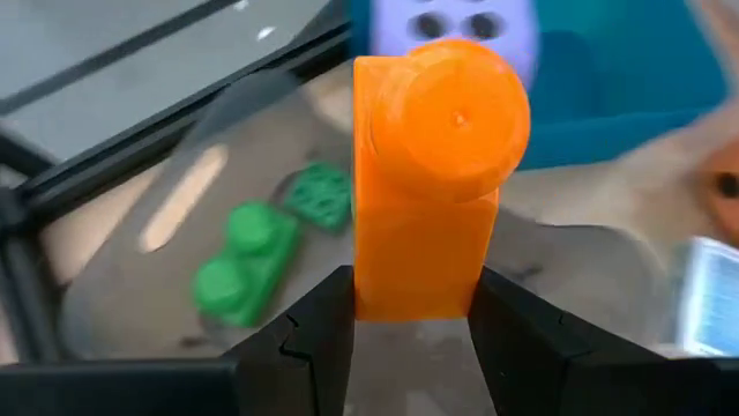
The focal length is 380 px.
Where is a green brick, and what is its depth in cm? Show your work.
Position in the image: (319, 192)
Edges: (310, 220), (336, 169)
Size in the image = √((336 - 310)² + (220 - 169)²) = 57 px
Physical size ≈ 3.4 cm
Distance from the camera = focal length · physical size / size in the image = 380 · 3.4 / 57 = 22.7 cm
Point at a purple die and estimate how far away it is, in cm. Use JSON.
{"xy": [411, 22], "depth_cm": 17.4}
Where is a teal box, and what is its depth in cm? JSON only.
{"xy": [629, 75], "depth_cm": 23.8}
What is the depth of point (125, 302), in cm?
21.4
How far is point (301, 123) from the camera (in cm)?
25.1
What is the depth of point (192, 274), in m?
0.22
